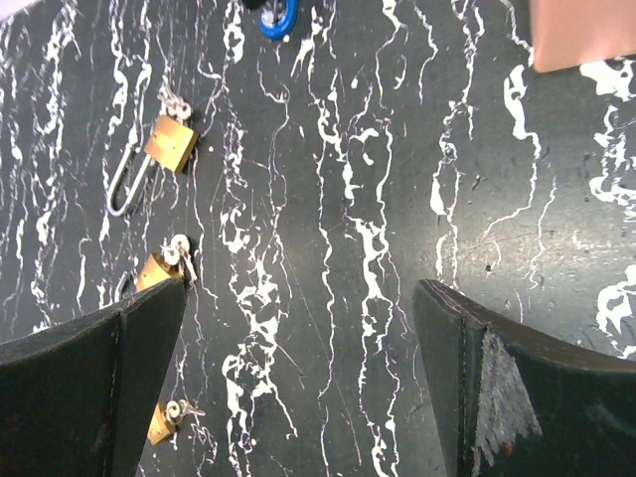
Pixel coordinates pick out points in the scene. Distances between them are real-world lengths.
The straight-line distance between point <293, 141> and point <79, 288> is 31 cm.
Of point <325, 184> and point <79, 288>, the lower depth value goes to point <325, 184>.
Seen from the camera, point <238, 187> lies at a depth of 36 cm.
